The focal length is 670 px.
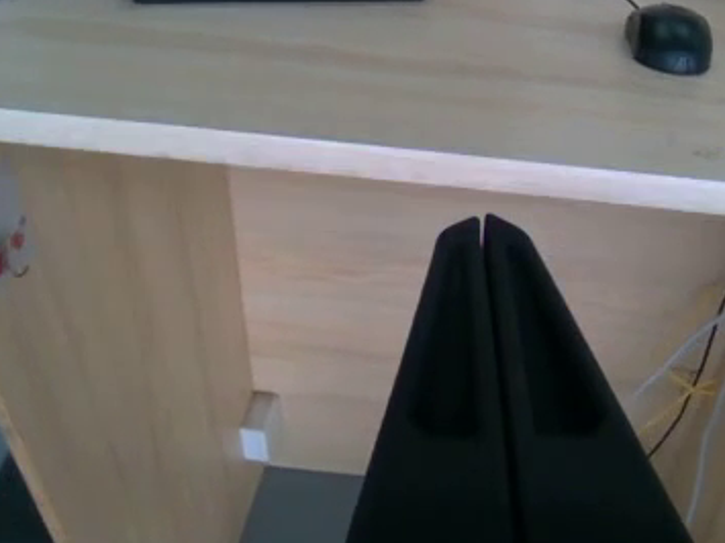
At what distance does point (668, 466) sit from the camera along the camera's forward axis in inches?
42.08

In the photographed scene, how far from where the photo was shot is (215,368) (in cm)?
88.0

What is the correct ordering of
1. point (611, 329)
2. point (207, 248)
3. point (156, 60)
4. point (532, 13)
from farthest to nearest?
point (611, 329) > point (207, 248) > point (532, 13) > point (156, 60)

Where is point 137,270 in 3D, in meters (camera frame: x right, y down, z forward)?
(-0.205, 0.000, 0.631)

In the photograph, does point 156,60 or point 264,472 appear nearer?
point 156,60

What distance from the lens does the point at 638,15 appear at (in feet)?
1.423

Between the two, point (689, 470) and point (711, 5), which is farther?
point (689, 470)

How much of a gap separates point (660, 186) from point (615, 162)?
0.026m

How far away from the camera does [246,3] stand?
0.490 m

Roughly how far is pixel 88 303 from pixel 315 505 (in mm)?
735

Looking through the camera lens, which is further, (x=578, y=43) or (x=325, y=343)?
(x=325, y=343)

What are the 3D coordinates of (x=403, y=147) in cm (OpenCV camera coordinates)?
(2.0, -6.1, 33.4)

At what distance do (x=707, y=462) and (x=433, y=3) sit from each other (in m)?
0.816

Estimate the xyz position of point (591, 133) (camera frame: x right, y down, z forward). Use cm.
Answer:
(12.3, -7.4, 35.0)

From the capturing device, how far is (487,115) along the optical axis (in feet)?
1.189

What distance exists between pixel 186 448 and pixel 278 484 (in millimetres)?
422

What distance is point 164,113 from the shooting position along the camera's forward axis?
0.350 metres

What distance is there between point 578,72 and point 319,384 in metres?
0.750

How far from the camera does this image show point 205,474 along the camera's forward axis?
2.932ft

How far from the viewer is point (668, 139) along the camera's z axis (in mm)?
344

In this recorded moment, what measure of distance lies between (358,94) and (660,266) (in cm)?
63.9

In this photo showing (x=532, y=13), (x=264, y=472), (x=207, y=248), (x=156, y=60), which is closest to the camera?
(x=156, y=60)

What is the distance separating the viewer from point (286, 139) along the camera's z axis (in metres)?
0.339
